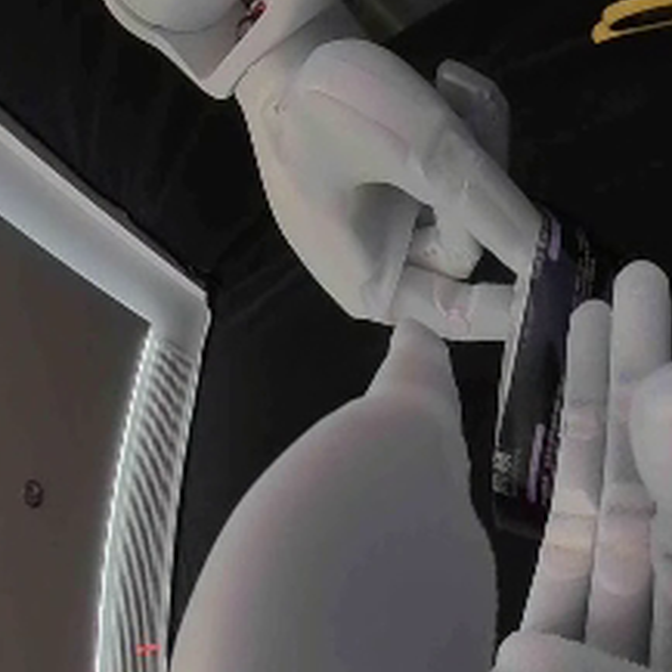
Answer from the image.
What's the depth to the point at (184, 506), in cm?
approximately 137 cm
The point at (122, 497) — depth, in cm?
approximately 128 cm
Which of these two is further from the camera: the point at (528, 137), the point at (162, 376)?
the point at (162, 376)
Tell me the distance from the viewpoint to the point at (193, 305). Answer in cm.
approximately 171 cm
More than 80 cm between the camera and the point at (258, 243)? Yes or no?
yes
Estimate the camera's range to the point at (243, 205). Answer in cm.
approximately 148 cm
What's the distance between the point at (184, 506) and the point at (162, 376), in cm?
approximately 37 cm
